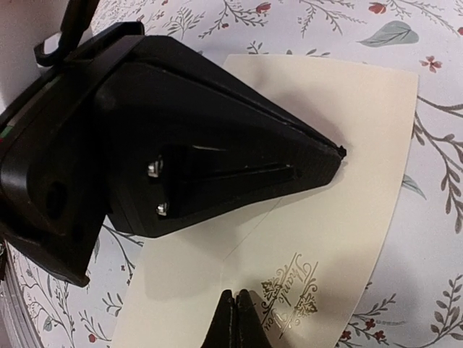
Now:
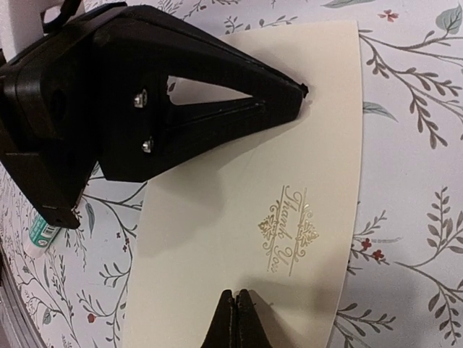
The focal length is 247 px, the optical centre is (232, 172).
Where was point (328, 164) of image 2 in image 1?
[345, 240]
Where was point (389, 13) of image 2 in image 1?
[432, 60]
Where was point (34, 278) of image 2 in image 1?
[37, 284]
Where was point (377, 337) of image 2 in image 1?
out of view
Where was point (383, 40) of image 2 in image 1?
[423, 95]
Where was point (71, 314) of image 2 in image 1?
[73, 329]
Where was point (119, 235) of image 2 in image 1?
[123, 268]
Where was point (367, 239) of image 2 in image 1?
[371, 320]
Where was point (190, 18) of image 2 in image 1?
[211, 36]
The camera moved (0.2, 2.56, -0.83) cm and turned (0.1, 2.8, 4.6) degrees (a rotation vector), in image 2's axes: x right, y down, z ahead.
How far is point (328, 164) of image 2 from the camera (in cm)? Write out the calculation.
Same point in image 1: (345, 240)
Lens distortion: too large to triangulate
Depth: about 9.6 cm
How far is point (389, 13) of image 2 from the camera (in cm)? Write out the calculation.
Same point in image 1: (432, 60)
Lens distortion: too large to triangulate
Depth: about 9.7 cm
